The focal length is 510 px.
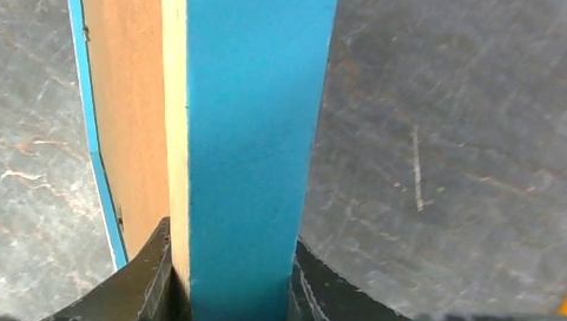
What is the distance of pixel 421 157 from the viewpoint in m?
0.432

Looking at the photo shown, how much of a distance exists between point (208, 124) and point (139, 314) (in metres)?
0.031

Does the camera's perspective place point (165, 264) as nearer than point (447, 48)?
Yes

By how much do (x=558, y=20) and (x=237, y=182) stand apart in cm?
42.9

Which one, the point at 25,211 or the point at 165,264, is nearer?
the point at 165,264

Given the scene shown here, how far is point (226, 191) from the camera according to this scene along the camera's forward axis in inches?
3.24

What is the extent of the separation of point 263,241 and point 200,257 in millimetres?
11

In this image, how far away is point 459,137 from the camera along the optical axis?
1.411 feet

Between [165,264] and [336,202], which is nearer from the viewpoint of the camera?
[165,264]

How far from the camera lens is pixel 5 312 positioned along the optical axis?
45.3 centimetres

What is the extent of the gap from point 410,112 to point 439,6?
3.58 inches

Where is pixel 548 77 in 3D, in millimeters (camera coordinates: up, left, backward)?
(66, -210, -427)

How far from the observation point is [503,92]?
42.9 centimetres

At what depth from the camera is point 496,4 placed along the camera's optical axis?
0.433m

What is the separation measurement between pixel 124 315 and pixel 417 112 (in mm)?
387

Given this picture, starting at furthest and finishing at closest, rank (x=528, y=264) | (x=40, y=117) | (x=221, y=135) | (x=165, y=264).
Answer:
(x=40, y=117) > (x=528, y=264) > (x=165, y=264) > (x=221, y=135)

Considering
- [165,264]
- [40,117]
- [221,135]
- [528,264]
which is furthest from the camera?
[40,117]

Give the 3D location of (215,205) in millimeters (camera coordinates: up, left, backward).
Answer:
(-7, 11, -83)

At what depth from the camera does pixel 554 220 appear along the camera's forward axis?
1.384 ft

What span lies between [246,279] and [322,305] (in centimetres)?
1.7

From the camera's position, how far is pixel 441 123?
43.2cm

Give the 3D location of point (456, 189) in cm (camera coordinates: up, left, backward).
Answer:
(-2.4, -13.9, -42.9)

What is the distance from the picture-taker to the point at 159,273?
9.7 centimetres
